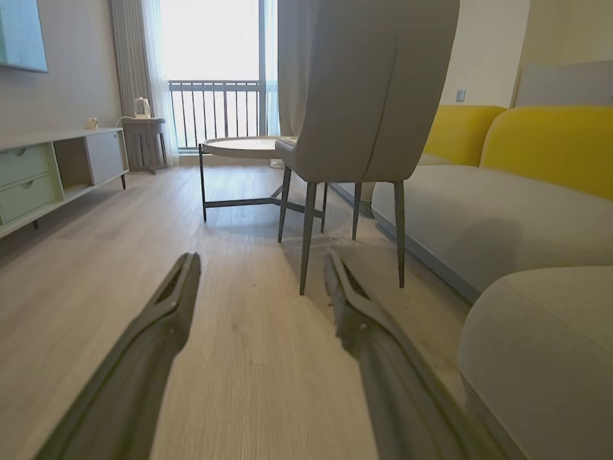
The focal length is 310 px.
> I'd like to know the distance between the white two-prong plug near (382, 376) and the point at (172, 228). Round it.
not visible
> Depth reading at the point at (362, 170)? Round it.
approximately 1.0 metres
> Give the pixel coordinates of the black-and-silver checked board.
no black-and-silver checked board visible
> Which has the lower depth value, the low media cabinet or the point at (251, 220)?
the low media cabinet
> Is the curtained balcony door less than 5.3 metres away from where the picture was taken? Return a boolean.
true
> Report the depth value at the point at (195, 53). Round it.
approximately 3.3 metres
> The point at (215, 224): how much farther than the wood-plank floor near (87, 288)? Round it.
approximately 0.7 metres
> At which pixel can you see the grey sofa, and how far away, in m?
(502, 218), 1.0 metres
